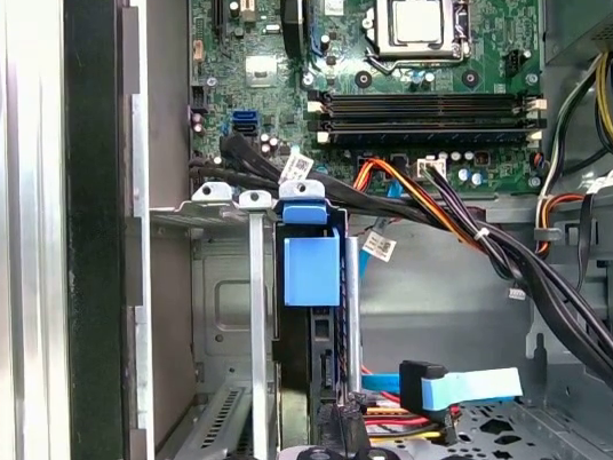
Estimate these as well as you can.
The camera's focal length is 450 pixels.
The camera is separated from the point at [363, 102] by 30.9 cm.
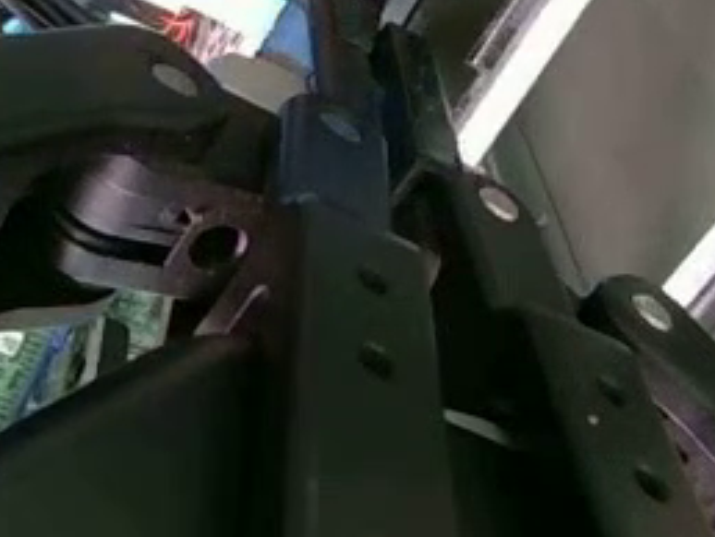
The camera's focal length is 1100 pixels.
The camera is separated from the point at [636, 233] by 24.2 cm.
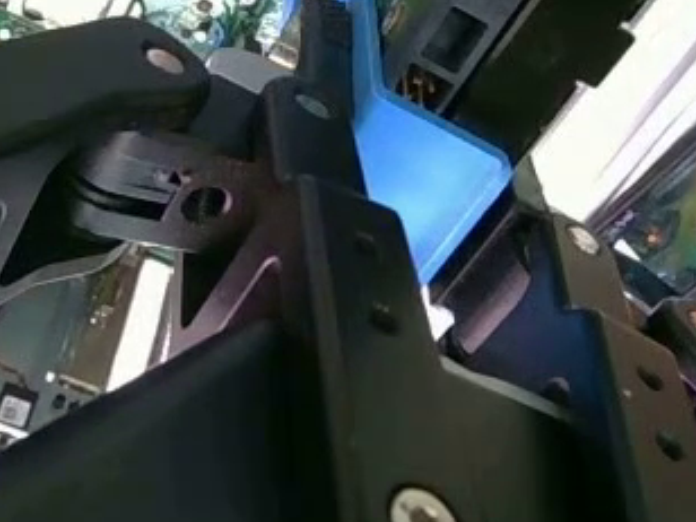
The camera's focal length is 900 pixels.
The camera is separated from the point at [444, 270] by 14.1 cm.
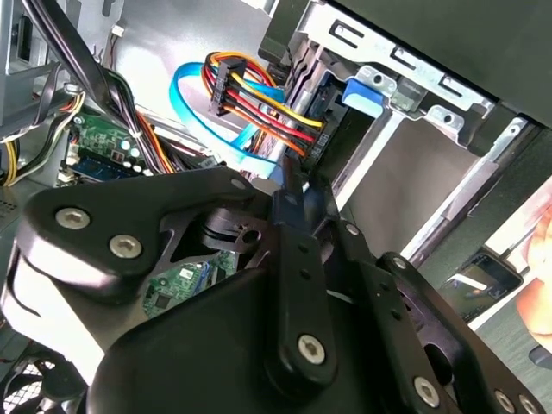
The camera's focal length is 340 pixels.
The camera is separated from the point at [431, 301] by 10.3 cm.
